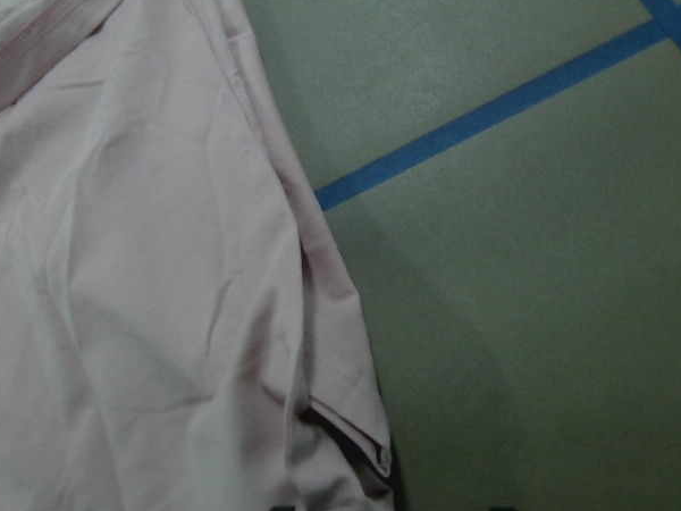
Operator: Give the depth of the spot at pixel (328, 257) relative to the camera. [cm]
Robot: 20.0 centimetres.
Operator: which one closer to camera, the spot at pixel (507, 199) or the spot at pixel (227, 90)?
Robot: The spot at pixel (507, 199).
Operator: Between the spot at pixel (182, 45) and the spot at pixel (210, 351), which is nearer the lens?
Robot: The spot at pixel (210, 351).
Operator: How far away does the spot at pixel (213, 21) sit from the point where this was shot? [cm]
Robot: 24.5 centimetres.
